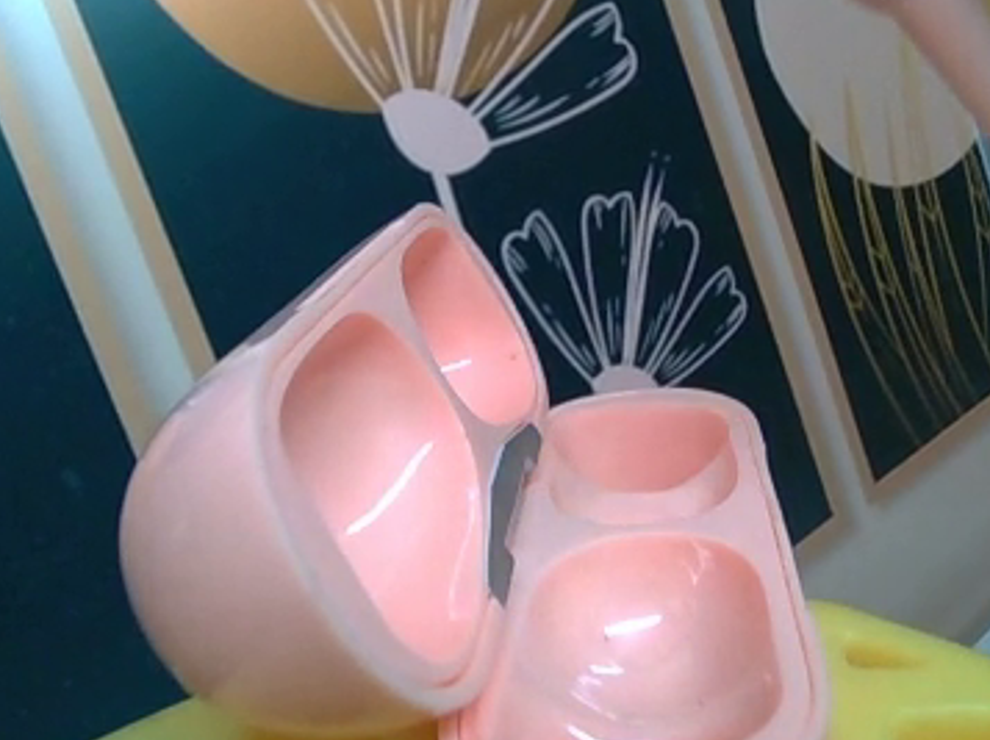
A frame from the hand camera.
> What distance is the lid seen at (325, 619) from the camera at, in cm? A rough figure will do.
Roughly 6 cm.
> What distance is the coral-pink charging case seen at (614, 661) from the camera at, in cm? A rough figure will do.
Roughly 7 cm.
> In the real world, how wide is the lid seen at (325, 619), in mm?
Around 24 mm, I'd say.
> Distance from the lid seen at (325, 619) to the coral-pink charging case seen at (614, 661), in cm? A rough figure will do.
approx 2 cm
